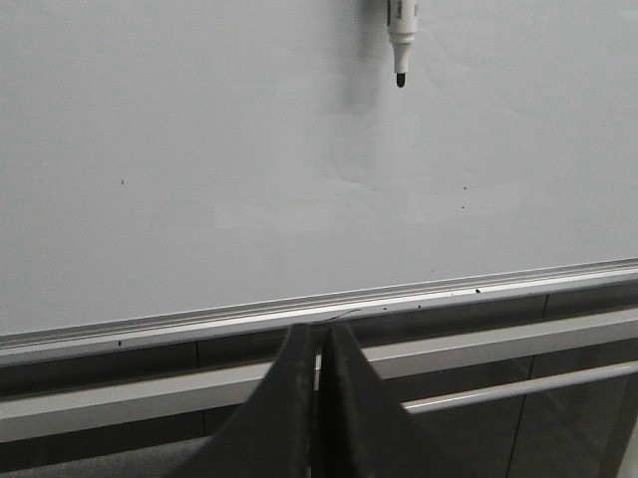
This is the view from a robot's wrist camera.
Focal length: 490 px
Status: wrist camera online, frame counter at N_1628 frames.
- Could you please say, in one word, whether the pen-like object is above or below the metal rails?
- Above
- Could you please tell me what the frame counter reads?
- The frame counter reads N_1628 frames.
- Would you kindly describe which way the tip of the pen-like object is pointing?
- The tip of the pen-like object is pointing downward.
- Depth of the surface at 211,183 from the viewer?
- approximately 27.3 cm
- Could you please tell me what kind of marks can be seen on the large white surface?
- It has a few small dark specks on it.
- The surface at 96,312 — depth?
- approximately 28.7 cm
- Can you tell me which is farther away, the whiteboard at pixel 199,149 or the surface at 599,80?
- the surface at 599,80
